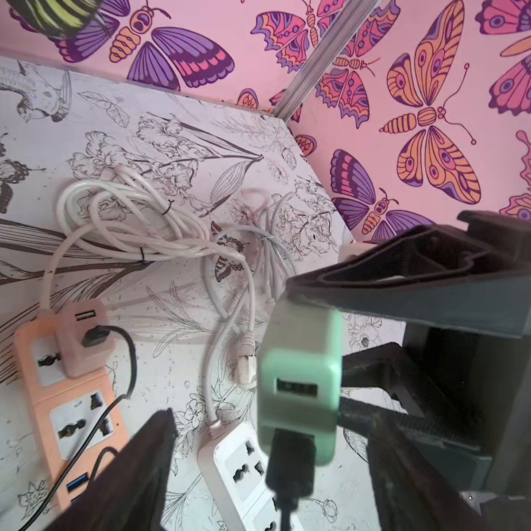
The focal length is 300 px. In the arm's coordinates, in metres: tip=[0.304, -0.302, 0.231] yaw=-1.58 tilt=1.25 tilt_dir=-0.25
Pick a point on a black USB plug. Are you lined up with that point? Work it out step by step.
Black USB plug: pixel (290, 463)
Spot straight below the gripper: (263, 432)
Gap right in the image ≈ 0.007 m
Gap up in the image ≈ -0.008 m
Image right, in the arm's axes = (cos(yaw), sin(yaw)) = (cos(-1.58), sin(-1.58)) = (-0.009, -1.000)
Image up, in the arm's axes = (-sin(yaw), cos(yaw)) = (1.000, -0.009)
Move = gap right * image right + gap up * image up = 0.007 * (-0.009, -1.000) + (-0.008) * (1.000, -0.009) = (-0.008, -0.007) m
Target = tip + move = (0.304, -0.302) + (-0.008, -0.007) = (0.296, -0.309) m
Length of the move = sqrt((-0.008)^2 + (-0.007)^2) = 0.011 m
Lined up (within 0.02 m)? 0.011 < 0.02, so yes
